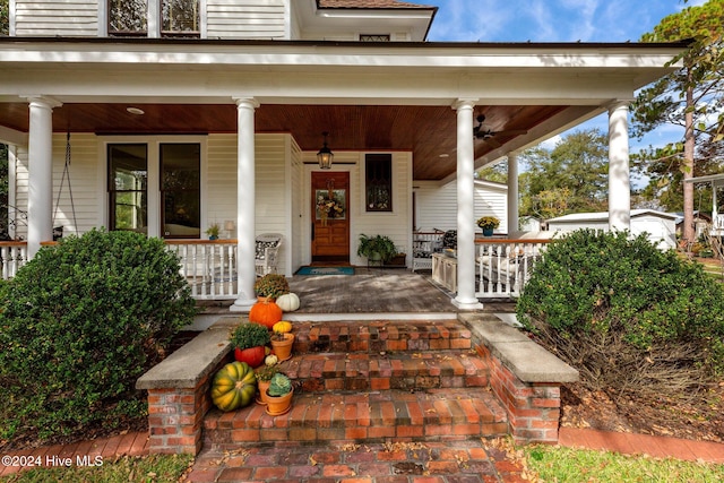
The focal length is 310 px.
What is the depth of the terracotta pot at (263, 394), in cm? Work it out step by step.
Endpoints: (264, 380), (262, 405)
Real span ≈ 19.5 cm
Span in the image = √((264 − 262)² + (405 − 380)²) = 25 px
Depth = focal length × real span / span in the image = 310 × 19.5 / 25 = 241.8 cm
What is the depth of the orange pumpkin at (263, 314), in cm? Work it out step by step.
Endpoints: (248, 314), (282, 314)
Real span ≈ 35.5 cm
Span in the image = 282 − 248 = 34 px
Depth = focal length × real span / span in the image = 310 × 35.5 / 34 = 323.7 cm
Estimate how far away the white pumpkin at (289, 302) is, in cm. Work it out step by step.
Endpoints: (275, 302), (300, 302)
Real span ≈ 27.9 cm
Span in the image = 300 − 275 = 25 px
Depth = focal length × real span / span in the image = 310 × 27.9 / 25 = 346.0 cm
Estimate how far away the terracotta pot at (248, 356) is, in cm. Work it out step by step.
Endpoints: (234, 356), (265, 356)
Real span ≈ 27.8 cm
Span in the image = 265 − 234 = 31 px
Depth = focal length × real span / span in the image = 310 × 27.8 / 31 = 278.0 cm
